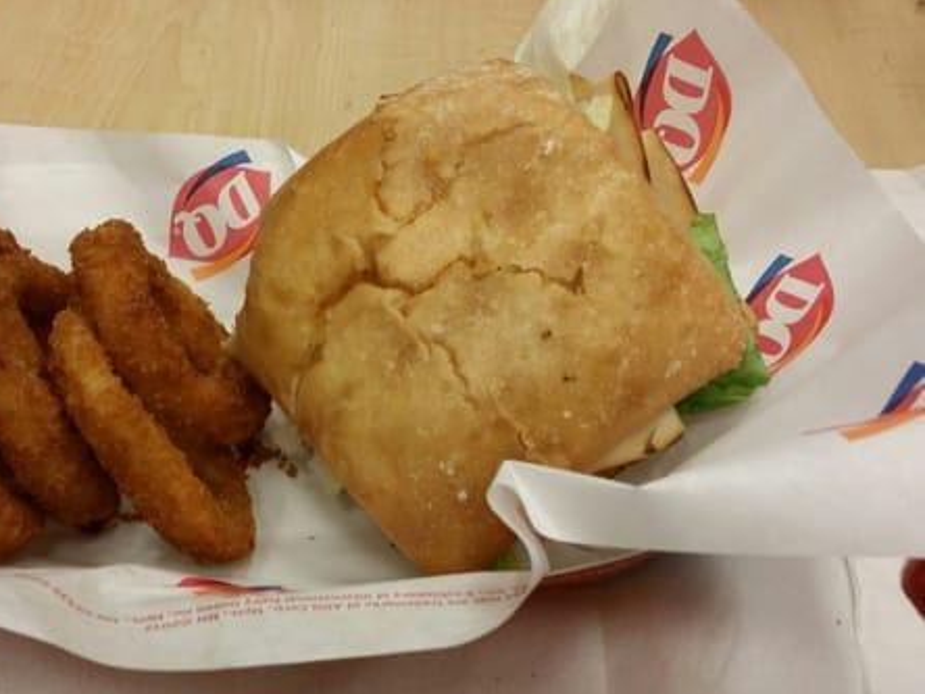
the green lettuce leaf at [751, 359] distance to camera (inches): 14.9
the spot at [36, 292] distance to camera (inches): 15.7
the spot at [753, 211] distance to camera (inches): 16.8
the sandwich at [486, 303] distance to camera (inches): 14.0
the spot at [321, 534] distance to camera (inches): 15.7
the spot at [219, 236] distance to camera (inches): 18.2
